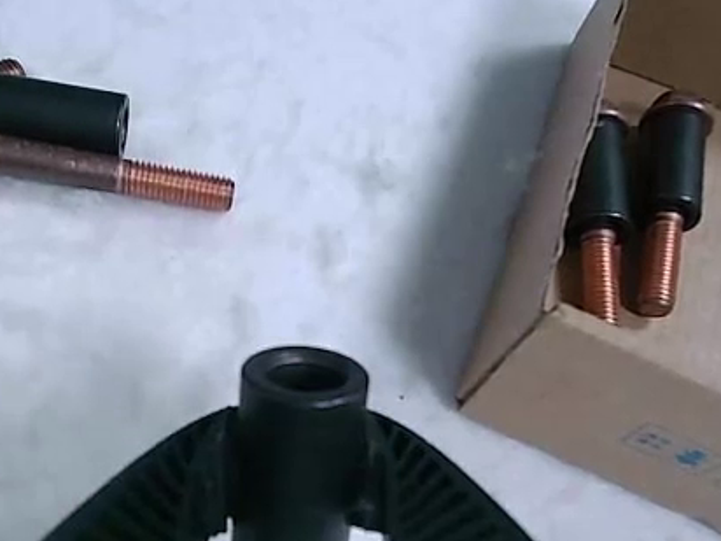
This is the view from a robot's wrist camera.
the point at (181, 252) observed depth	196 millimetres
the point at (79, 137) distance from lens	193 millimetres
distance the point at (601, 438) to the point at (382, 7)	156 millimetres
